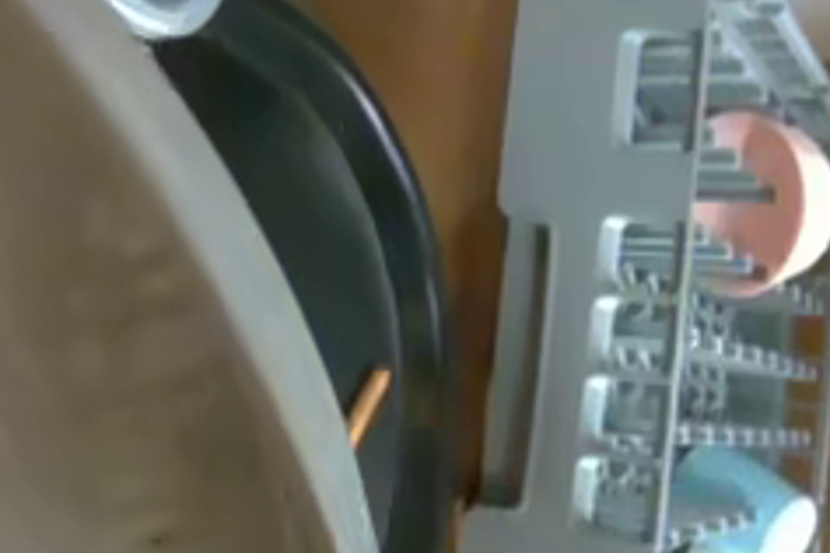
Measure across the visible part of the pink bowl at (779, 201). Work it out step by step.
Real size ≈ 11.4 cm
Edges: (766, 117), (766, 292)
Size in the image = 292 - 117 = 175 px
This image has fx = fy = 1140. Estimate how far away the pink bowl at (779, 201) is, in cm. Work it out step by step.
Depth = focal length · real size / size in the image = 1140 · 11.4 / 175 = 74.3 cm
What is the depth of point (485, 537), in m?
0.574
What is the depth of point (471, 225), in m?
0.564
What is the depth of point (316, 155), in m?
0.440
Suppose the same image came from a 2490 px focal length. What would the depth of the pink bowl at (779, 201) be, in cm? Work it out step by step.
Depth = focal length · real size / size in the image = 2490 · 11.4 / 175 = 162.2 cm
